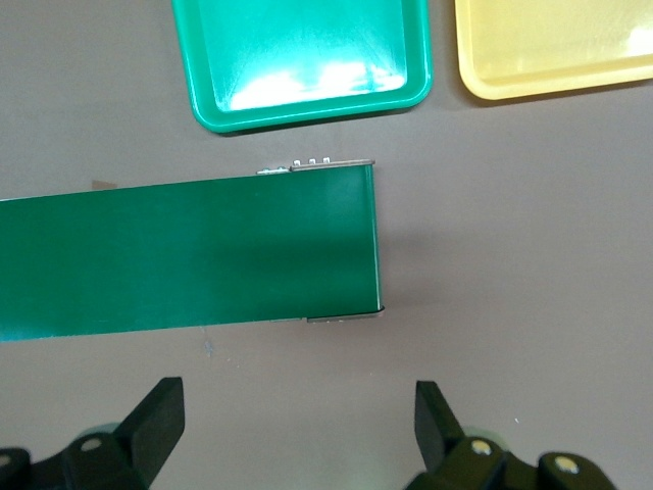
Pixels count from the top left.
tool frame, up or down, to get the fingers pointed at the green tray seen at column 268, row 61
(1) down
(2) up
2
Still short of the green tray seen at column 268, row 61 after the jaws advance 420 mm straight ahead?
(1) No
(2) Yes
1
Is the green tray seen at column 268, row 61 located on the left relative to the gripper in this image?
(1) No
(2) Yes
2
